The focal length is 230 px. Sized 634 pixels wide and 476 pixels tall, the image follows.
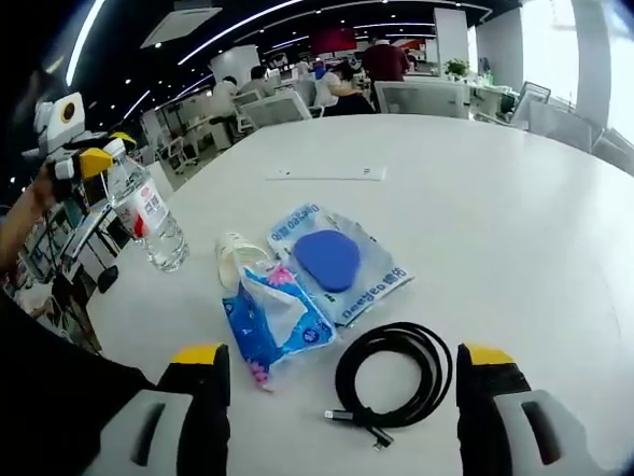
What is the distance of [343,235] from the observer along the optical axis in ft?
1.09

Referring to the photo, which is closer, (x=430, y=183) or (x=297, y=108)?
(x=430, y=183)

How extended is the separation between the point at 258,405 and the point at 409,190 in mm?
437

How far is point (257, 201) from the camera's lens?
0.52m

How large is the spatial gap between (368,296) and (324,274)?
0.225 ft

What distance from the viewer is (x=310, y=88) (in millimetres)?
2574

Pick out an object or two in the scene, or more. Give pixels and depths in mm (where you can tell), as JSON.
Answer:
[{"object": "blue tissue pack", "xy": [278, 319], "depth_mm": 210}, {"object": "flat white strip", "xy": [325, 175], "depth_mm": 536}, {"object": "coiled black cable", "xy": [395, 374]}, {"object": "long white table", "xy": [512, 221], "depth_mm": 295}]

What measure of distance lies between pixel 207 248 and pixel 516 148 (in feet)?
3.10

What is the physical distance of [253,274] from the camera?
11.32 inches

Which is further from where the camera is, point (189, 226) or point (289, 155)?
point (289, 155)

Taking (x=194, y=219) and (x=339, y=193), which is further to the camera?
(x=194, y=219)

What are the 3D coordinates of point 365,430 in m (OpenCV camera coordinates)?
(0.042, 0.187, 0.160)

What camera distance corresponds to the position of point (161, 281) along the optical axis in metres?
0.39

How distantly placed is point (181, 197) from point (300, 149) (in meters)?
0.45

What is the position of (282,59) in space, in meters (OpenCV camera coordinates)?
(-0.632, -2.895, 2.849)

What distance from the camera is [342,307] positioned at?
249 millimetres

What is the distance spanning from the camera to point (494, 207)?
0.33m

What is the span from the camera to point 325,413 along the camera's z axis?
0.553 feet
